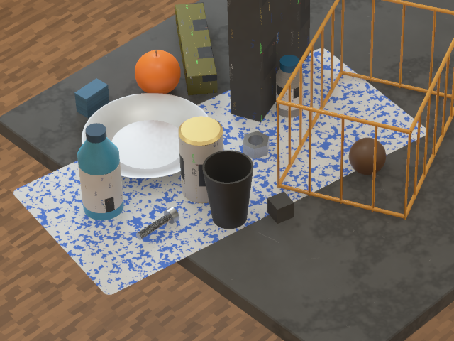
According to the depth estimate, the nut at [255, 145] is two hundred fifty-seven centimetres from the camera.
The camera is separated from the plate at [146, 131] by two hundred sixty-two centimetres.
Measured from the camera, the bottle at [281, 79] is two hundred sixty centimetres away.
